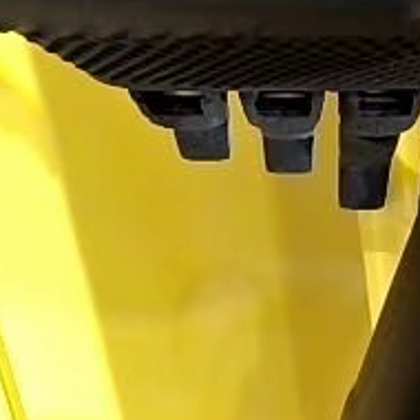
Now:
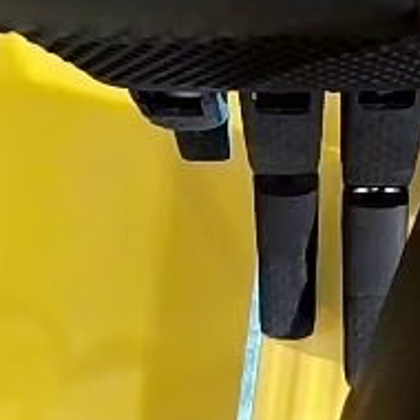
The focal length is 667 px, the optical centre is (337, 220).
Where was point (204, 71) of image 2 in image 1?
on the gripper
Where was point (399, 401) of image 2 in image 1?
on the gripper
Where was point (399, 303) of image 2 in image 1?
on the gripper
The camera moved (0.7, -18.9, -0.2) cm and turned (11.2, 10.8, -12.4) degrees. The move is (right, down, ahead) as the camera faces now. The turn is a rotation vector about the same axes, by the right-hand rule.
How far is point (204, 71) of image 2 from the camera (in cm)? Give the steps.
In image 1: it moves with the camera, so can't triangulate
Depth by eye ≈ 8.8 cm
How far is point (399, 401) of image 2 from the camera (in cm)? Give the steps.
In image 1: it moves with the camera, so can't triangulate
Depth by eye ≈ 6.7 cm
